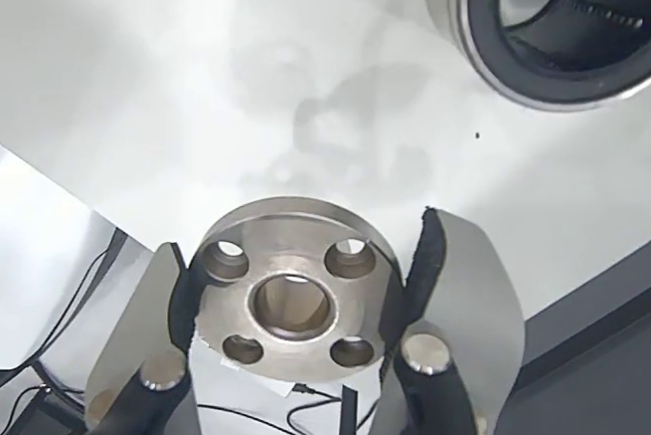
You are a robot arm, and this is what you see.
Could you tell me the width of the round metal flange at column 298, row 278? 4.7 cm
